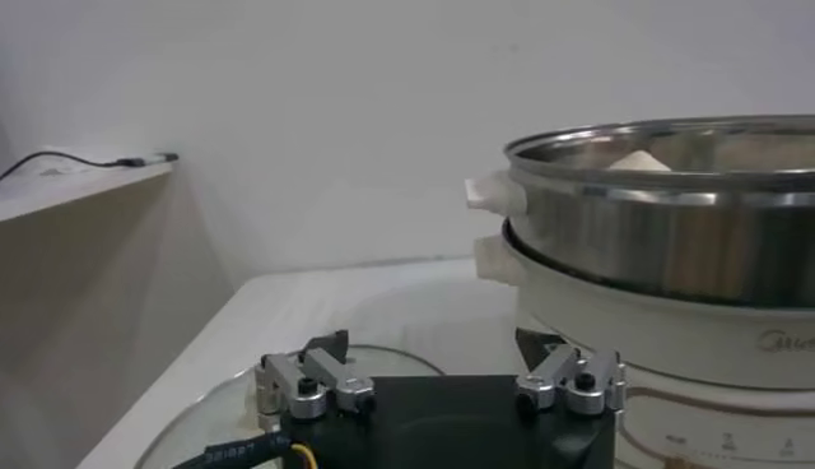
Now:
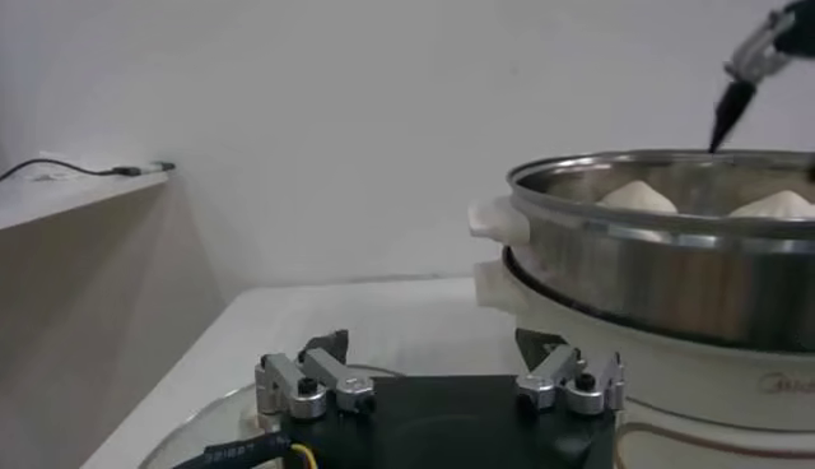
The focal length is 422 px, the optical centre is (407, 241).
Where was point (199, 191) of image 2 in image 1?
[202, 181]
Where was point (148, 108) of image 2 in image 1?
[148, 99]
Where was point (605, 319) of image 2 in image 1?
[604, 283]
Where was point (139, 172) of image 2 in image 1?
[143, 163]
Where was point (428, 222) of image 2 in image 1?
[431, 204]
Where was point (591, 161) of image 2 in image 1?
[591, 134]
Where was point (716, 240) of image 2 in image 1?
[716, 197]
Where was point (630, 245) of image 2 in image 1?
[629, 207]
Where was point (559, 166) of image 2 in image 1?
[558, 140]
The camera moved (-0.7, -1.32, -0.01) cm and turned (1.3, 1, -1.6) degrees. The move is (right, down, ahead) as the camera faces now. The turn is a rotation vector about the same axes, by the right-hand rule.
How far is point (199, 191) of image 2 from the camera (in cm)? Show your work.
Same point in image 1: (202, 181)
Lens distortion: small
With the camera's turn undone = (202, 181) rotated by (-1.3, -1, 1.6) degrees = (195, 184)
Parallax in y = 184 − 191 = -7 px, too small to triangulate
Depth ≈ 70.9 cm
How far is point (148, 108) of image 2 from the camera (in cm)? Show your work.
Same point in image 1: (148, 99)
Lens distortion: small
With the camera's turn undone = (148, 99) rotated by (-1.3, -1, 1.6) degrees = (144, 101)
Parallax in y = 101 − 108 = -7 px, too small to triangulate
Depth ≈ 66.9 cm
